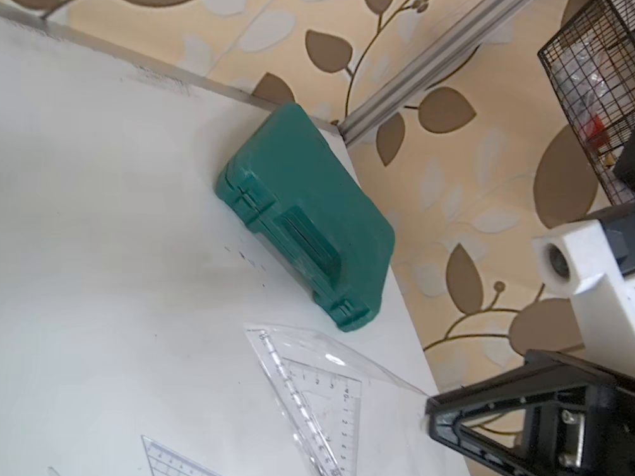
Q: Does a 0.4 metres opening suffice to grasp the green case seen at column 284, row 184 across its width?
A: yes
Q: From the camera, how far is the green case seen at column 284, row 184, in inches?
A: ~18.6 inches
